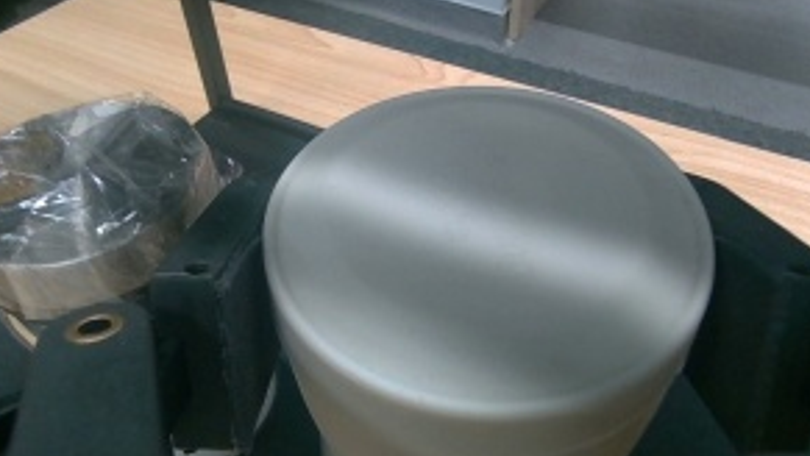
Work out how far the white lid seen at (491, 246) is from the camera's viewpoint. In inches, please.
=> 3.0 inches
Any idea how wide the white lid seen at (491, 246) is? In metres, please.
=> 0.056 metres
